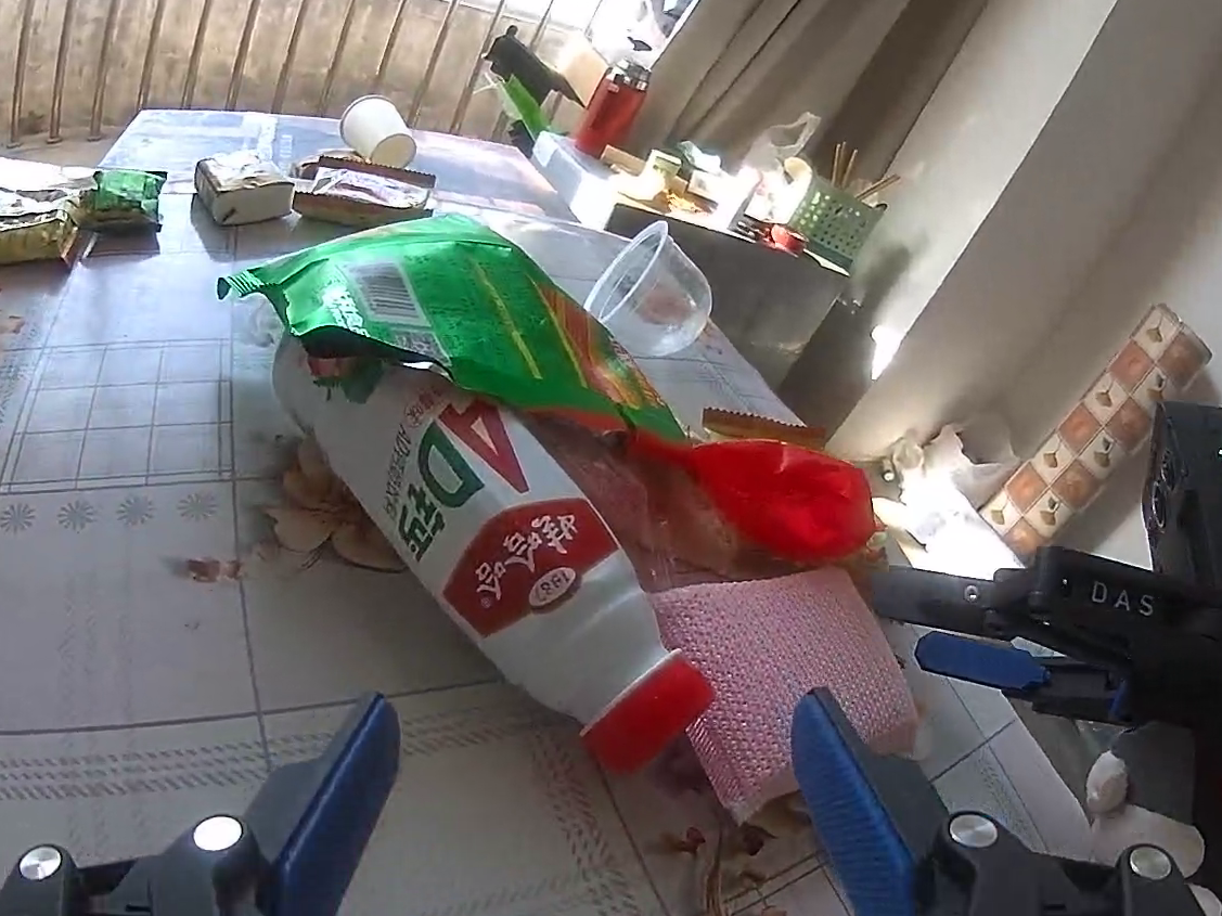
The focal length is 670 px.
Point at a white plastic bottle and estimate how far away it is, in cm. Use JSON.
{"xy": [486, 539], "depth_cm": 18.5}
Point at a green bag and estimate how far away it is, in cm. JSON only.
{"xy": [463, 310], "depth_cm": 22.3}
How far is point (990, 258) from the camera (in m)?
1.12
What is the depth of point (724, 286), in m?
1.08
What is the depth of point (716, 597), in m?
0.24
